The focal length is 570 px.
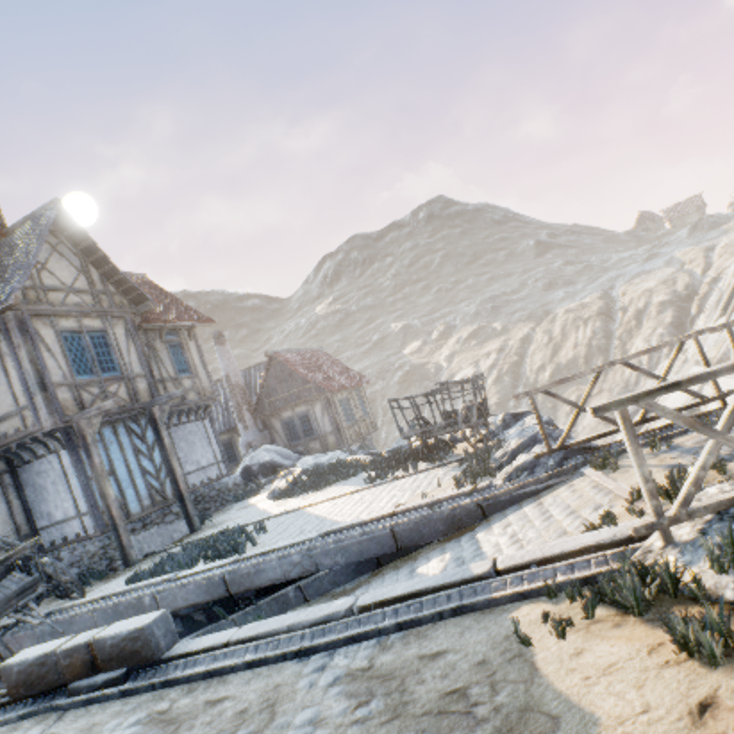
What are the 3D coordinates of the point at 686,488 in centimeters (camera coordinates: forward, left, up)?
(435, -249, -96)

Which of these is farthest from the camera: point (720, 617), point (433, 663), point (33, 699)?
point (33, 699)

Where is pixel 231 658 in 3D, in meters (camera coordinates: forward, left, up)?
(5.57, 1.35, -2.93)

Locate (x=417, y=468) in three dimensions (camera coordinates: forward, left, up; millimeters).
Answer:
(13240, -1182, -2428)

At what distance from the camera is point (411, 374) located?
7129cm

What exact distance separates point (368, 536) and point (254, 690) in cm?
421

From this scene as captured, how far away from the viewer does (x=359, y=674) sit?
437 cm

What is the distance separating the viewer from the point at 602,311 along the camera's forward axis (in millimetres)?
60487

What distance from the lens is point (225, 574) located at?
377 inches

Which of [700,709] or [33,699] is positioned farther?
[33,699]

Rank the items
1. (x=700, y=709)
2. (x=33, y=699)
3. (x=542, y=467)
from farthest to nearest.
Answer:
1. (x=542, y=467)
2. (x=33, y=699)
3. (x=700, y=709)

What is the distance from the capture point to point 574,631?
3.89 m

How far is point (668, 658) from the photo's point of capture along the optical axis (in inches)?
127

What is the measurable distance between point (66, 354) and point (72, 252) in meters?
3.38

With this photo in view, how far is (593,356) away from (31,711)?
5464cm

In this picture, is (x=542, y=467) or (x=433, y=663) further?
(x=542, y=467)

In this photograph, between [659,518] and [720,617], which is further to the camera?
[659,518]

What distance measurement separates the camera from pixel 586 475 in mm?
7723

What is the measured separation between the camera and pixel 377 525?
9090 millimetres

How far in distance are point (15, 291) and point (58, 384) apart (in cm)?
243

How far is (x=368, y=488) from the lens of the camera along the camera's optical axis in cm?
1349

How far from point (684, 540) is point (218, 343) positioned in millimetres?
28256

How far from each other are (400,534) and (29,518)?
11.6 m
